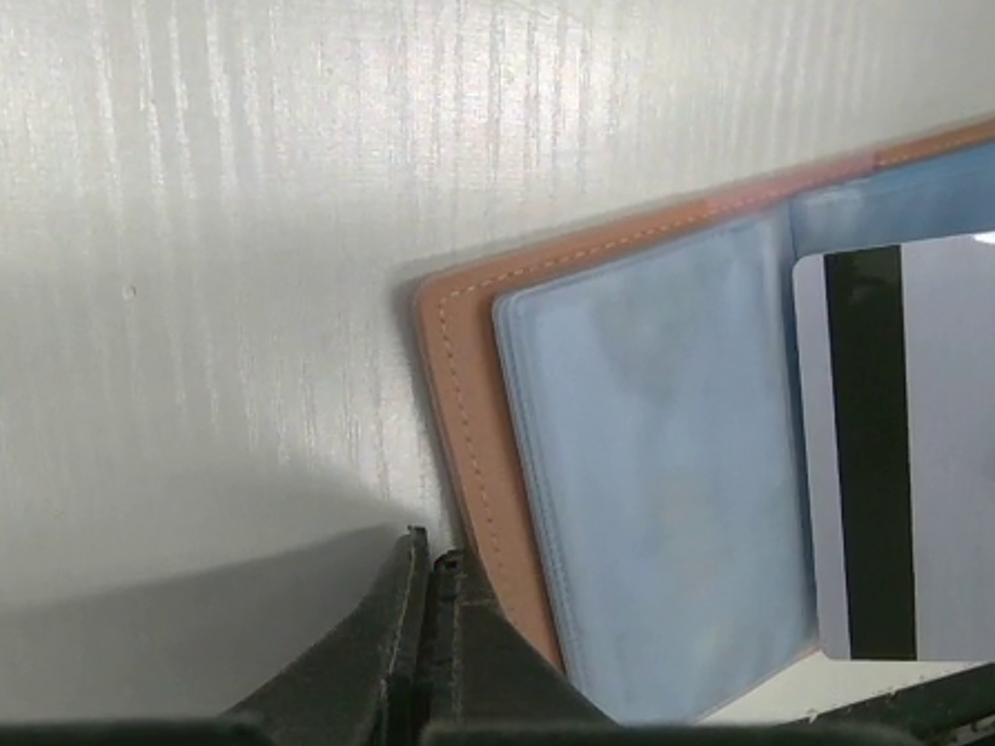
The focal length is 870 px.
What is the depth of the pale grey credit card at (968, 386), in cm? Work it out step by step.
Real span ≈ 8.2 cm
Edges: (968, 237), (968, 660)
Span in pixels = 660 - 237 = 423 px
Depth = focal length × real span / span in pixels = 870 × 8.2 / 423 = 16.9 cm
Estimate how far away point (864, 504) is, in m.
0.17
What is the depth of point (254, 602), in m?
0.14
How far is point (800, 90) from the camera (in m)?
0.16
